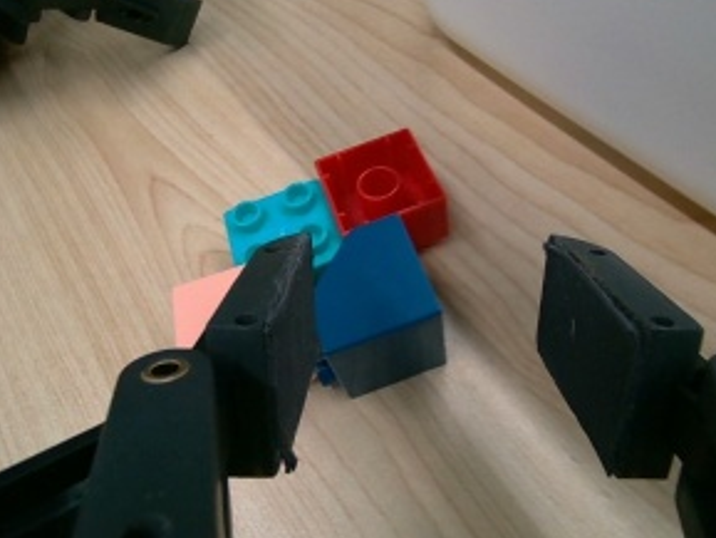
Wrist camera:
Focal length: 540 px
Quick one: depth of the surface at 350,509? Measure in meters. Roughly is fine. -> 0.13 meters
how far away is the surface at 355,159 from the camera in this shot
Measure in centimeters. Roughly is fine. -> 17 centimeters
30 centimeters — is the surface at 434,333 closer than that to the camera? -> yes
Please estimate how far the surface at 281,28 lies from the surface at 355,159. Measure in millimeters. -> 117 millimeters
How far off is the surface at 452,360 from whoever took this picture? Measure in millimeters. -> 149 millimeters
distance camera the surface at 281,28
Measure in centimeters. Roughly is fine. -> 25 centimeters
